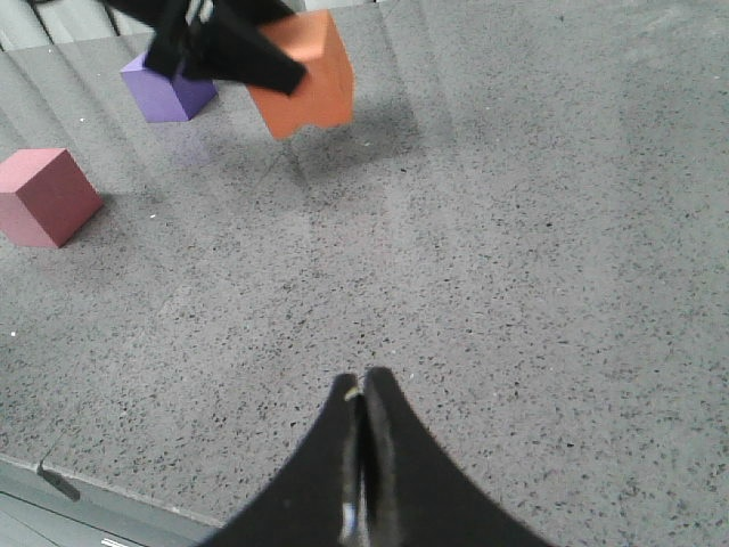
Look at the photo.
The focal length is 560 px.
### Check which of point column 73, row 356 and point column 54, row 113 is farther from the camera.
point column 54, row 113

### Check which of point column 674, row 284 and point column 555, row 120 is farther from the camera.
point column 555, row 120

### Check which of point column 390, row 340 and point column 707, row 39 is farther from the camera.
point column 707, row 39

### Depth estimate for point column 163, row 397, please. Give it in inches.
12.6 inches

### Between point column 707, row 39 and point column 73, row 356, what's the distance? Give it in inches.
21.0 inches

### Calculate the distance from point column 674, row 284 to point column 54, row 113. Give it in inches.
28.0 inches

